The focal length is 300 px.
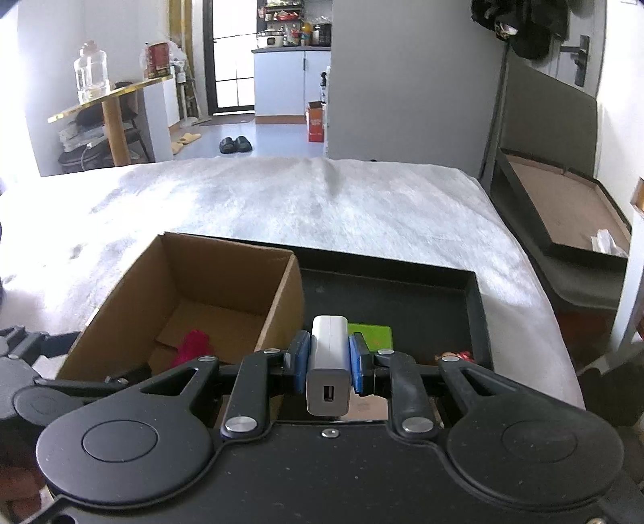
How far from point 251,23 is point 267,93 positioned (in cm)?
88.2

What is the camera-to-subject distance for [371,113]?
1311 mm

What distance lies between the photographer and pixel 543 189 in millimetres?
521

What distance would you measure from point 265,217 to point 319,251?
0.166 metres

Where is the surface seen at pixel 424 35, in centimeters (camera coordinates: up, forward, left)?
(104.6, 102.6, -43.2)

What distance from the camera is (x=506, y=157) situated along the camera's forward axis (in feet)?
1.844

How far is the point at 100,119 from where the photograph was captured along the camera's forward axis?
1.082m

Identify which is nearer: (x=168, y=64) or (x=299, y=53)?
(x=168, y=64)

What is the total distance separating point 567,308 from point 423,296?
27.2 centimetres

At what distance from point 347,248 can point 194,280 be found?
0.204 meters

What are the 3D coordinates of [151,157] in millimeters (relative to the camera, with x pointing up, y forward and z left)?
(626, 1455, 1046)

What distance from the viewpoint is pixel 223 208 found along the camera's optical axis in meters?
0.483

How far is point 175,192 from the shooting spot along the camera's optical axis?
0.536 m

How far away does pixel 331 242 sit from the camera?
410mm

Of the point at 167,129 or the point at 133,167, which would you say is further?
the point at 167,129

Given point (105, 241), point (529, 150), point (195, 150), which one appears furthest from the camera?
point (195, 150)

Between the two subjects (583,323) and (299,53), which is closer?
(583,323)

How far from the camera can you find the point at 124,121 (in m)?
1.160

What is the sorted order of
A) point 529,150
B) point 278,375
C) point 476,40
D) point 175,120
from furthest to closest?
point 175,120 > point 476,40 > point 529,150 > point 278,375

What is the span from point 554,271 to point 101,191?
0.958 metres

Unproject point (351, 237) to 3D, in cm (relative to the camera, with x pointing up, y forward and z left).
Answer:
(3.8, 42.2, -3.1)

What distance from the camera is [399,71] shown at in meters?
1.164

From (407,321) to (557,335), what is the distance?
0.649 ft
